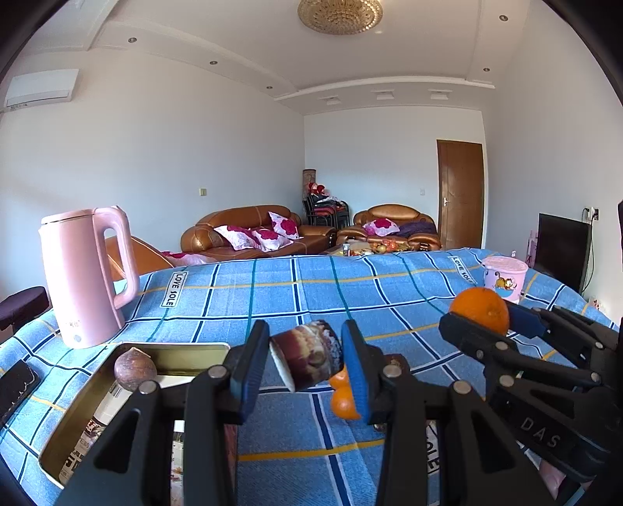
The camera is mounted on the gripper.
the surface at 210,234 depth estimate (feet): 7.5
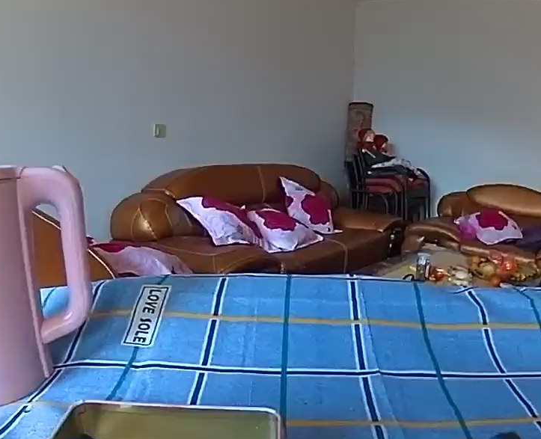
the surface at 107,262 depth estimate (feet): 4.2
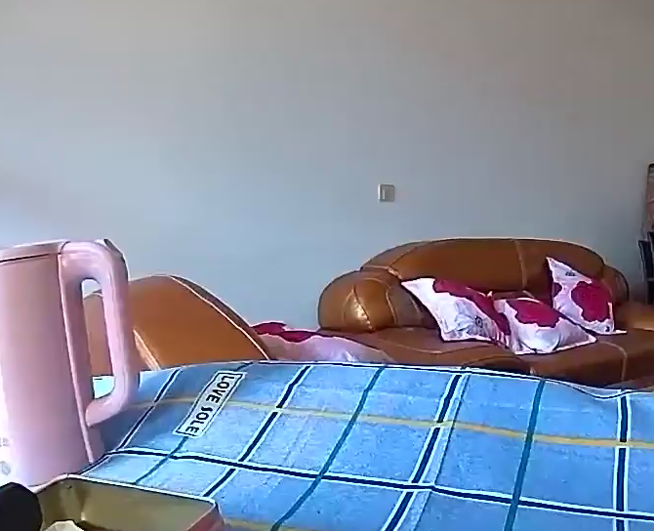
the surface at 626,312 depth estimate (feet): 10.4
